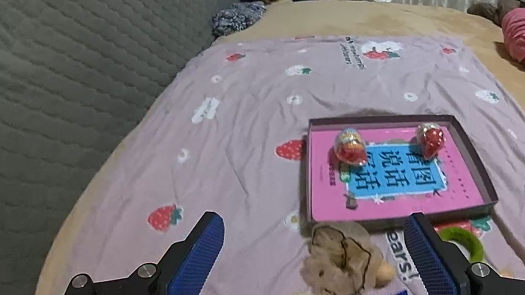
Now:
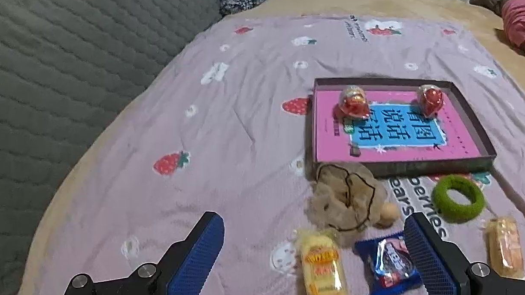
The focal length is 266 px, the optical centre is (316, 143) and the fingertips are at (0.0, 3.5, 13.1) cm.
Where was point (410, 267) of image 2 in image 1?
out of view
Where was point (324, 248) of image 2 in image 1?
out of view
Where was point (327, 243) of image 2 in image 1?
out of view
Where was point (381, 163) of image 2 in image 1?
[378, 219]
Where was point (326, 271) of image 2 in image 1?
out of view
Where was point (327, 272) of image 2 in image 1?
out of view
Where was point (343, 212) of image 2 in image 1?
[339, 276]
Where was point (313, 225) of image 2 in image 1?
[309, 287]
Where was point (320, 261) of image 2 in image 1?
out of view
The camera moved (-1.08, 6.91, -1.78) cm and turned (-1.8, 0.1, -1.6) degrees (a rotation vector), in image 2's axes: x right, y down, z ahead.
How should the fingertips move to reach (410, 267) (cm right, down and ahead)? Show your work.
Same point in image 1: out of view, so can't triangulate
Estimated depth ≈ 25.8 cm
Right of the camera ≈ 10.4 cm
Down from the camera ≈ 13.7 cm
From the fingertips = (right, down, depth) - fingertips = (10.4, 13.7, 25.8) - (0.0, 3.5, 13.1) = (10.4, 10.2, 12.7) cm
Between the fingers? no
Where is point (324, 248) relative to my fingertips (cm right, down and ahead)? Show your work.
Same point in image 1: out of view, so can't triangulate
Estimated depth ≈ 27.5 cm
Right of the camera ≈ 0.9 cm
Down from the camera ≈ 11.4 cm
From the fingertips = (right, down, depth) - fingertips = (0.9, 11.4, 27.5) - (0.0, 3.5, 13.1) = (0.9, 7.9, 14.4) cm
Between the fingers? no
